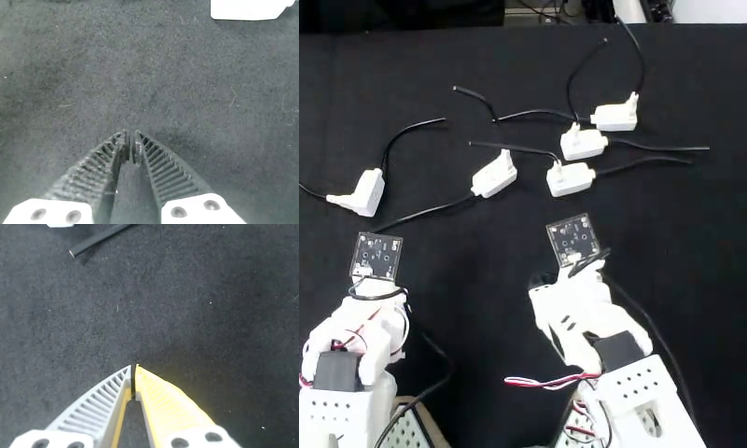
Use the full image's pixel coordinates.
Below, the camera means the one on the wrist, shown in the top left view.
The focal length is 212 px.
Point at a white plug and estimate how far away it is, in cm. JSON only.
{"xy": [247, 9], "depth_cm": 14.6}
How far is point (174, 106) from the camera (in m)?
0.143
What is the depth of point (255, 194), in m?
0.128
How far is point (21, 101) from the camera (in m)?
0.151
